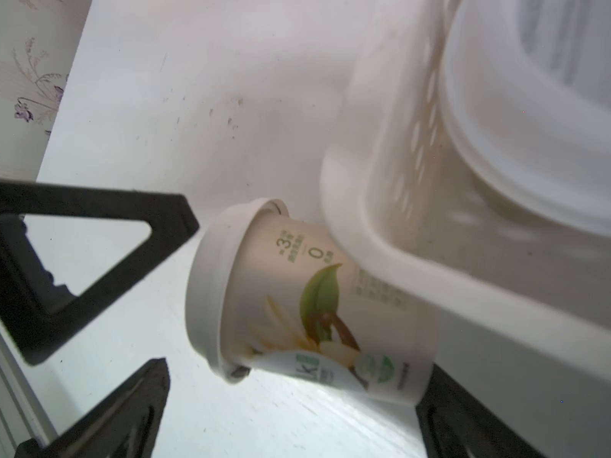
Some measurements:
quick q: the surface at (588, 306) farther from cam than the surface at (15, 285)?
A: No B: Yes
B
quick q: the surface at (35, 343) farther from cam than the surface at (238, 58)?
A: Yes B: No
B
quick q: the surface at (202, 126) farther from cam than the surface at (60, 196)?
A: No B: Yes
B
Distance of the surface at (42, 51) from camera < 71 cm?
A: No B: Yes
B
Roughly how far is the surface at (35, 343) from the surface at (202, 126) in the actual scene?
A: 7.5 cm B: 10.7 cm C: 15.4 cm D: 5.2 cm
C
